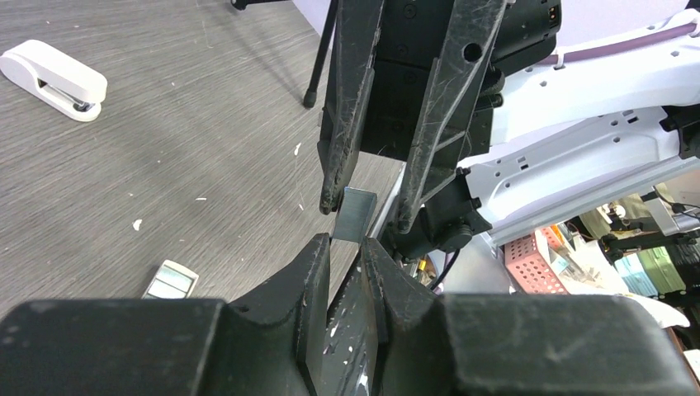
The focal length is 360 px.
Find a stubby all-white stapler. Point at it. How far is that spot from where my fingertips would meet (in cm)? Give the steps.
Where the fingertips would meet: at (342, 242), depth: about 14.9 cm
Stubby all-white stapler: at (54, 78), depth: about 26.9 cm
Ahead = object depth - fingertip depth = 26.9 - 14.9 = 12.0 cm
Right of the fingertips: about -22.2 cm
Down from the fingertips: about -11.0 cm
Distance = sqrt(ahead^2 + right^2 + down^2) = sqrt(12.0^2 + (-22.2)^2 + (-11.0)^2) = 27.5 cm
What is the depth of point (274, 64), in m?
0.533
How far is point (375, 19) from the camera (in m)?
0.151
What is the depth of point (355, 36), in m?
0.151
